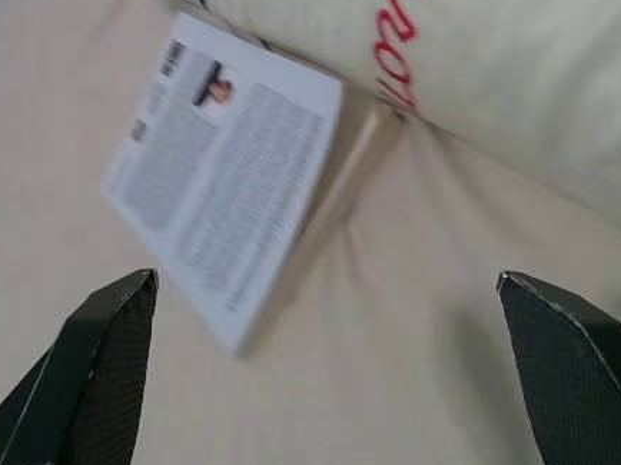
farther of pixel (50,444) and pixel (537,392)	Pixel (537,392).
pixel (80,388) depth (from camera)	0.071 meters.
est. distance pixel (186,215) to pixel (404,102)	0.145 meters.
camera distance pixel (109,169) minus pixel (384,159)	0.134 meters.
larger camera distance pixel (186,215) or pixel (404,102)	Pixel (186,215).
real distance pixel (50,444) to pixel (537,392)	0.074 meters.
